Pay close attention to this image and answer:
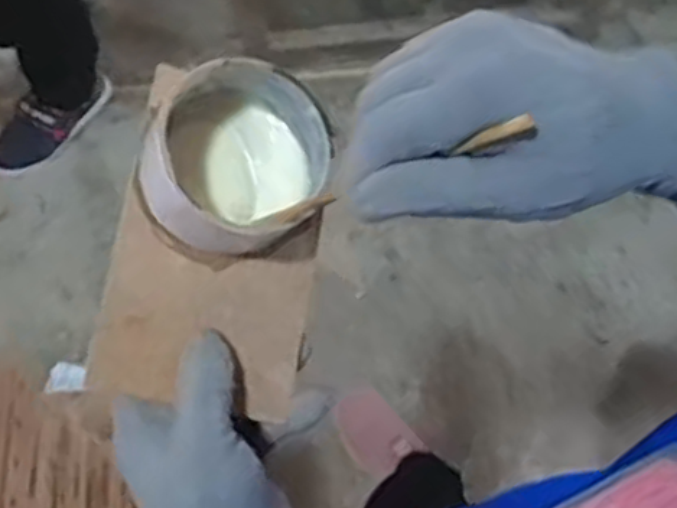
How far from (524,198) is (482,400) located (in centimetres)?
114.7

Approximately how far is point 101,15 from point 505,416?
0.994 m

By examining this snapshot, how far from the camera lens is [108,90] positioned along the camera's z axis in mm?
1548

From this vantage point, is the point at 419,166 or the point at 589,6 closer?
the point at 419,166

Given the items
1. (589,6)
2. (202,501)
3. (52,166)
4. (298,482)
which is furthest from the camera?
(589,6)

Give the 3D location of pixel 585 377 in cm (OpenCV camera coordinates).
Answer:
(38.8, 19.4, 142.6)

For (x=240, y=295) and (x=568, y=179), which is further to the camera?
(x=240, y=295)

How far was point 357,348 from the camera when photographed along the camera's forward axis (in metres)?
1.422

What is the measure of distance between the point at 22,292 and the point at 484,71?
1326 mm

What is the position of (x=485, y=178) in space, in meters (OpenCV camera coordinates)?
(0.052, -0.027, 0.320)

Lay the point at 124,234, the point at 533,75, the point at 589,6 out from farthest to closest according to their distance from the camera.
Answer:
the point at 589,6
the point at 124,234
the point at 533,75

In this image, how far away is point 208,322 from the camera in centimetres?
42.9

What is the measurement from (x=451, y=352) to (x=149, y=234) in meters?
1.054

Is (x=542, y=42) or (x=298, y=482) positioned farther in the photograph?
(x=298, y=482)

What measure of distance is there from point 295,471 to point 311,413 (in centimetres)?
94.7

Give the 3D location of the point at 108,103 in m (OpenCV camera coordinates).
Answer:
(-0.395, -0.260, 1.549)

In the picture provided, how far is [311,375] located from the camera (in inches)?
55.34

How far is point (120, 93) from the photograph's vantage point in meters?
1.552

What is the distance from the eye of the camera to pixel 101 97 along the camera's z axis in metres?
1.544

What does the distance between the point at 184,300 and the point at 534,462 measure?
3.616ft

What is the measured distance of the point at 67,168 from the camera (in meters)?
1.508

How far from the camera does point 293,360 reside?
0.439m

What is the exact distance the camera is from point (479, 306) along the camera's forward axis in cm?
143.1
